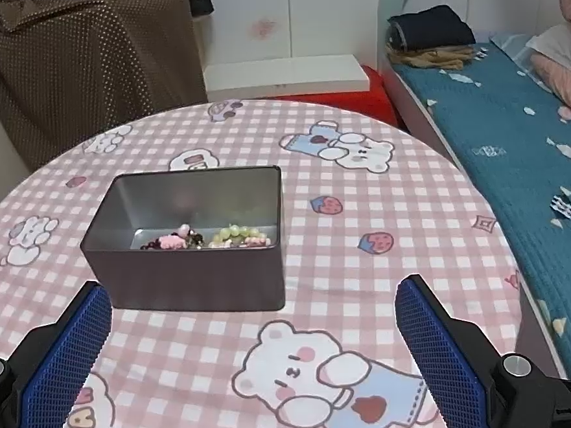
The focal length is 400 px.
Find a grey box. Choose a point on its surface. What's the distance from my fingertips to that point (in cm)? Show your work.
Where the fingertips would meet: pixel (254, 292), depth ≈ 12.9 cm
Grey box: pixel (142, 205), depth ≈ 35.1 cm
Ahead = object depth - fingertip depth = 35.1 - 12.9 = 22.2 cm
Right of the fingertips ≈ -9.8 cm
Down from the fingertips ≈ -1.5 cm
Total distance = √(ahead² + right² + down²) = √(22.2² + (-9.8)² + (-1.5)²) = 24.3 cm
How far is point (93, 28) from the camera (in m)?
0.849
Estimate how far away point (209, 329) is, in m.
0.283
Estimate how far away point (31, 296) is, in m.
0.319
